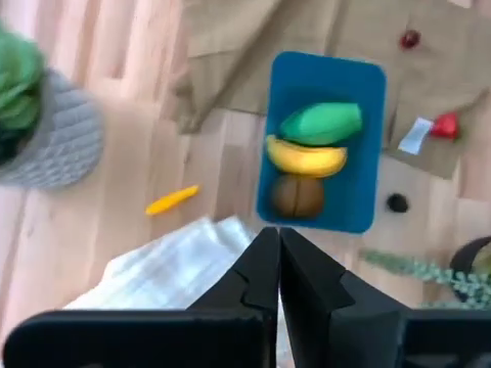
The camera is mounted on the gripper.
[request] Planning a pinch grasp on the brown round toy fruit at x=297, y=195: how wide is it?
[reply] 0.06 m
[request] Length of the straight line joining the brown round toy fruit at x=297, y=195 and the banana at x=319, y=162?
[reply] 0.05 m
